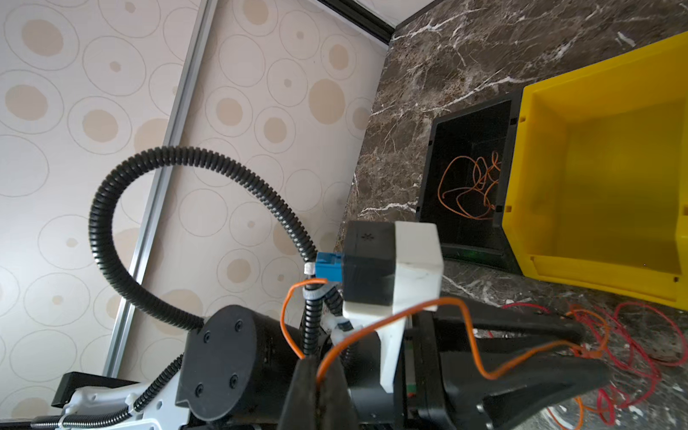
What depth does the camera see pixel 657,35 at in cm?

29.9 centimetres

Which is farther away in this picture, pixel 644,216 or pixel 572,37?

Pixel 572,37

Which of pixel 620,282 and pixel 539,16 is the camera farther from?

Pixel 539,16

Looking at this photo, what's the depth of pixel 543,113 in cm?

31.3 centimetres

